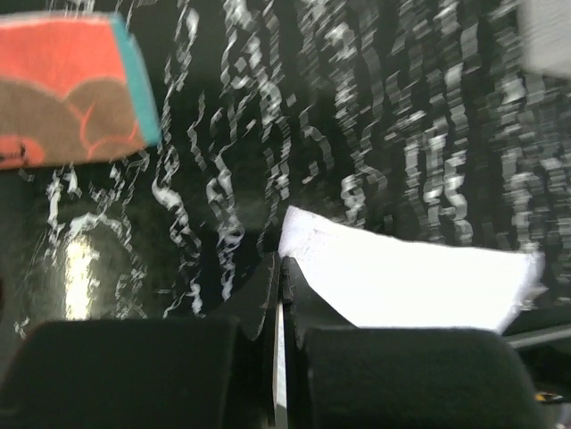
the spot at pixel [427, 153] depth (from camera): 0.479 metres
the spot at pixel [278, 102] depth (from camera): 0.403 metres
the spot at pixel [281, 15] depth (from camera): 0.409 metres
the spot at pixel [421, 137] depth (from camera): 0.476 metres
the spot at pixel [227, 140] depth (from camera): 0.379 metres
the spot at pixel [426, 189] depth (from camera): 0.476 metres
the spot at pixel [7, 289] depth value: 0.302 metres
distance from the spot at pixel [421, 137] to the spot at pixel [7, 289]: 0.496 metres
